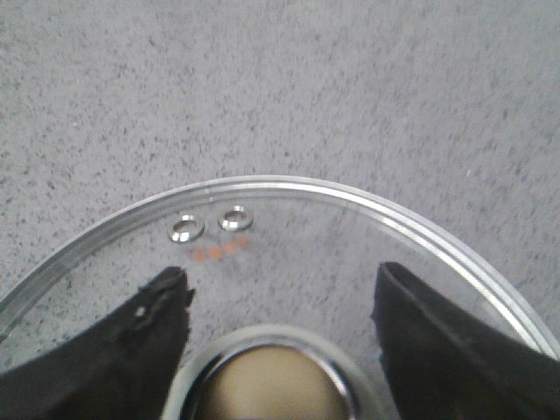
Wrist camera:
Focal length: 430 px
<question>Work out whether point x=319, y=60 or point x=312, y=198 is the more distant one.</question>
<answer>In this photo, of point x=319, y=60 and point x=312, y=198, the more distant one is point x=319, y=60.</answer>
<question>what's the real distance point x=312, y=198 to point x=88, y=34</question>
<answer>The distance from point x=312, y=198 to point x=88, y=34 is 8.0 inches.</answer>
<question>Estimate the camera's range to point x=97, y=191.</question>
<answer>The distance from the camera to point x=97, y=191 comes out to 8.7 inches.</answer>
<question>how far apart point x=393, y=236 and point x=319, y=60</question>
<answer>The distance from point x=393, y=236 to point x=319, y=60 is 5.7 inches.</answer>
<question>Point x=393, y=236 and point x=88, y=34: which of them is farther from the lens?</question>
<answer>Checking point x=393, y=236 against point x=88, y=34, the farther from the camera turns out to be point x=88, y=34.</answer>
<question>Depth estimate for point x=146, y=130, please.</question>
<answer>The distance between the lens and point x=146, y=130 is 9.8 inches.</answer>
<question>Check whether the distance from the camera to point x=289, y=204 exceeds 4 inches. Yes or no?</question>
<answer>Yes.</answer>
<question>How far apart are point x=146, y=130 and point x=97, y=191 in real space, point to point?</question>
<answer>The estimated distance from point x=97, y=191 to point x=146, y=130 is 1.9 inches.</answer>
